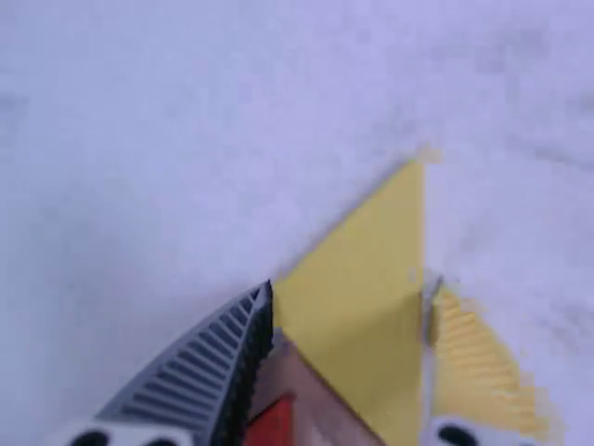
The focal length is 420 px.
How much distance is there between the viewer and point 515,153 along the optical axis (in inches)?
4.76

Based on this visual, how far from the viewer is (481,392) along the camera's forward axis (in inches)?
3.47

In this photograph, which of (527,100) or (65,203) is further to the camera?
(65,203)

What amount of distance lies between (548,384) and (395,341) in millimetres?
50

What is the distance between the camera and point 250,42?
0.128 m

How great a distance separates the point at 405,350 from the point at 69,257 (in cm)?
11.6

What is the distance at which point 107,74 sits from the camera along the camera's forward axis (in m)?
0.136

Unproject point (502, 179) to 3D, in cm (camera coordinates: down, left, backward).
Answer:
(-1.3, -6.0, -12.2)

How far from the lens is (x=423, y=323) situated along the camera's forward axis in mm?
121

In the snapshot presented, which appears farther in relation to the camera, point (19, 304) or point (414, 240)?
point (19, 304)

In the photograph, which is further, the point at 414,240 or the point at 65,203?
the point at 65,203

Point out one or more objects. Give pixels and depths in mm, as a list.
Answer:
- yellow triangle (367, 308): 123 mm

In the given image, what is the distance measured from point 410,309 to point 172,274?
78mm

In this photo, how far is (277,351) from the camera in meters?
0.135

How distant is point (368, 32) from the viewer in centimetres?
12.3

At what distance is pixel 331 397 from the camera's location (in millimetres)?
134

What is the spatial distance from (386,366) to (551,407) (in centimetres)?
5.3

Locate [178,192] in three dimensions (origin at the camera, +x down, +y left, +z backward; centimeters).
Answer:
(-1.0, 3.9, -13.7)
